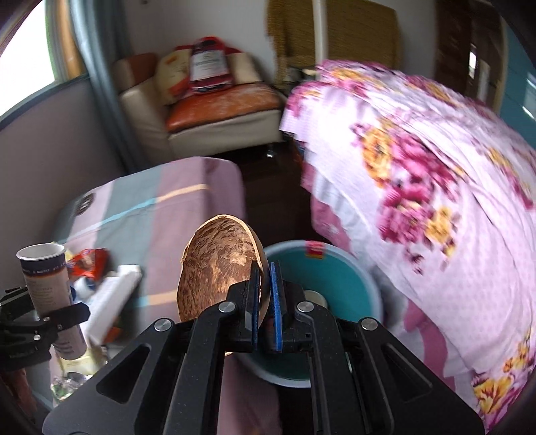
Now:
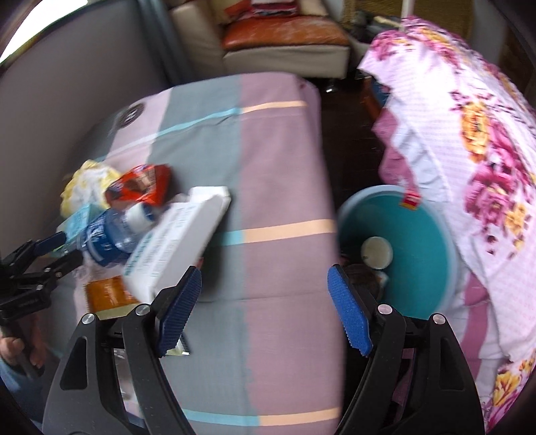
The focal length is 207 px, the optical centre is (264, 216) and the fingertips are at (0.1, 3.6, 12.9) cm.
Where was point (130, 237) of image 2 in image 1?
[79, 301]
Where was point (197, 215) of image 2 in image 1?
[116, 286]
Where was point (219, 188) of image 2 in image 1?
[133, 266]
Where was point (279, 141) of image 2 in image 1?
[178, 224]
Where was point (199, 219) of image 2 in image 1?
[117, 289]
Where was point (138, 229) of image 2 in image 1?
[83, 296]
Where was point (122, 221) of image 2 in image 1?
[74, 290]
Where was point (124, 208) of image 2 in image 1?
[75, 281]
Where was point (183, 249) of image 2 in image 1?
[106, 310]
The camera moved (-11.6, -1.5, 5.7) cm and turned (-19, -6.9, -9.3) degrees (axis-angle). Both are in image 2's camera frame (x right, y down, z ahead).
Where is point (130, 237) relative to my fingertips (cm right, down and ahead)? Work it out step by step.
Same point in image 1: (79, 301)
Lens distortion: too large to triangulate
Depth by eye ~ 19.3 cm
Right of the camera ~ -14.9 cm
Down from the camera ~ 2.4 cm
From the fingertips = (right, down, depth) - fingertips = (-14.9, 2.4, 19.3) - (0.1, 3.6, 12.9) = (-15.0, -1.2, 6.4) cm
Between the fingers? no
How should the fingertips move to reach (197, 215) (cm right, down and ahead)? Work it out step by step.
Same point in image 1: (116, 286)
Lens distortion: too large to triangulate
Depth by eye ~ 20.6 cm
Right of the camera ~ -7.0 cm
Down from the camera ~ -0.1 cm
From the fingertips = (right, down, depth) - fingertips = (-7.0, -0.1, 20.6) - (0.1, 3.6, 12.9) = (-7.1, -3.7, 7.7) cm
Between the fingers? no
